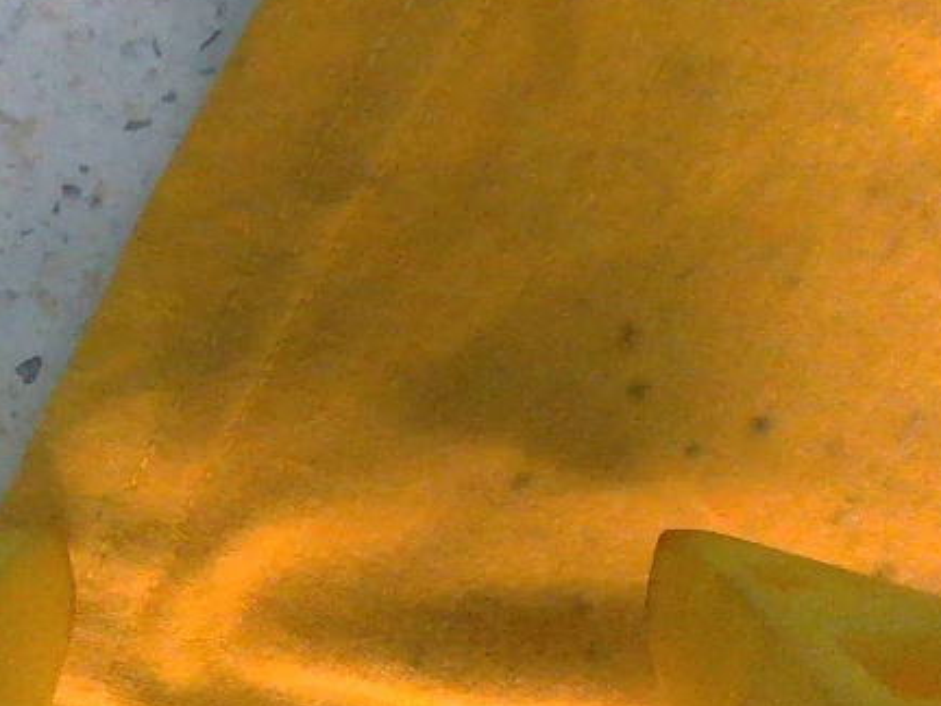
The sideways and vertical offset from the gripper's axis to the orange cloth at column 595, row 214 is 2.6 cm right and 3.4 cm up.
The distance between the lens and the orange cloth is 9.6 cm.
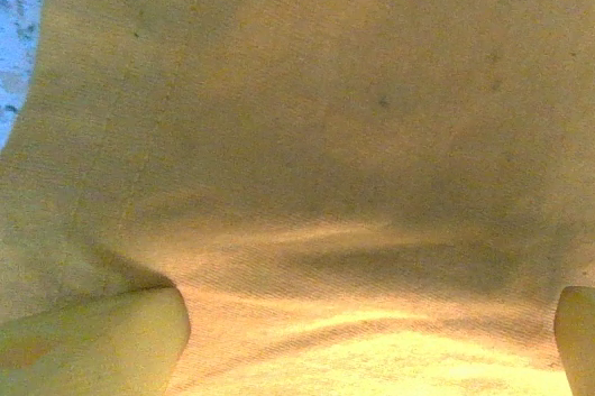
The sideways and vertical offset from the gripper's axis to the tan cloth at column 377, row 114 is 0.2 cm right and 4.1 cm up.
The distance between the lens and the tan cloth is 8.1 cm.
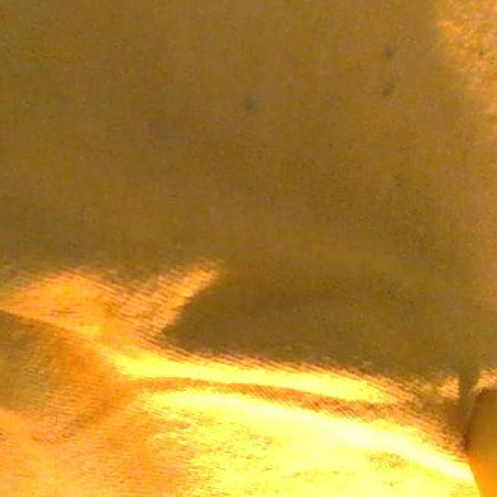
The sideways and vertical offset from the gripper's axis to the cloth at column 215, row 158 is 0.1 cm right and 4.0 cm up.
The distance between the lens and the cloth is 8.6 cm.
